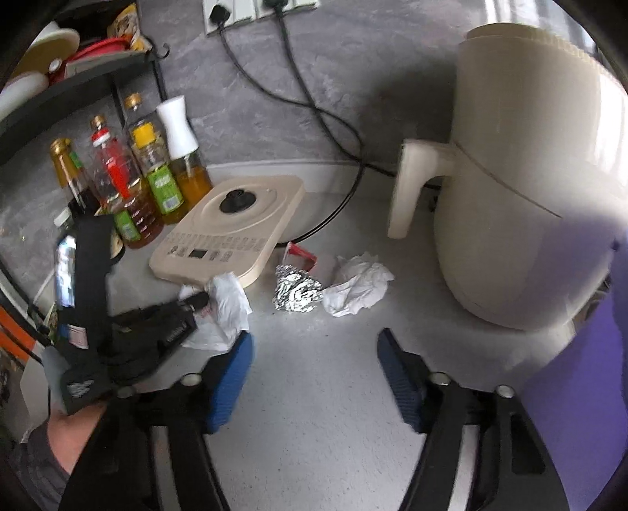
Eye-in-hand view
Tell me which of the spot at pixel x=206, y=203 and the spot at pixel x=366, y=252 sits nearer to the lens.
The spot at pixel x=366, y=252
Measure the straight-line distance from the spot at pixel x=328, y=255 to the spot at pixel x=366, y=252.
43 mm
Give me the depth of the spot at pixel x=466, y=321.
199 mm
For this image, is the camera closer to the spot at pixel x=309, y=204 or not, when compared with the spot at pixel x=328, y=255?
No
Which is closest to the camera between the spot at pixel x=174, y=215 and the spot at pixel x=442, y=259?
The spot at pixel x=442, y=259
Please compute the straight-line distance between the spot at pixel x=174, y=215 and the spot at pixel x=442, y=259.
410 mm
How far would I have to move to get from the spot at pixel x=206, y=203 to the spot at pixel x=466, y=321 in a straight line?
384 mm
